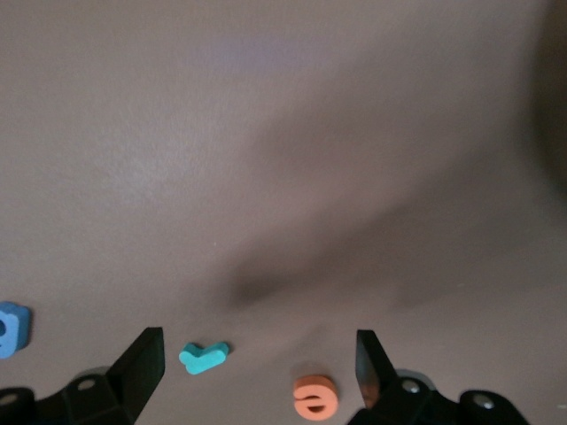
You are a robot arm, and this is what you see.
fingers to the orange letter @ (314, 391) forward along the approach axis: 2.6 centimeters
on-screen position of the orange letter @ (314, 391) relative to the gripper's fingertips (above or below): below
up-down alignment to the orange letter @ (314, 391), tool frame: down: 4.6 centimeters
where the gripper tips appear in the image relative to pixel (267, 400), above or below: above
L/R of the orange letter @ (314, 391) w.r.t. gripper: right
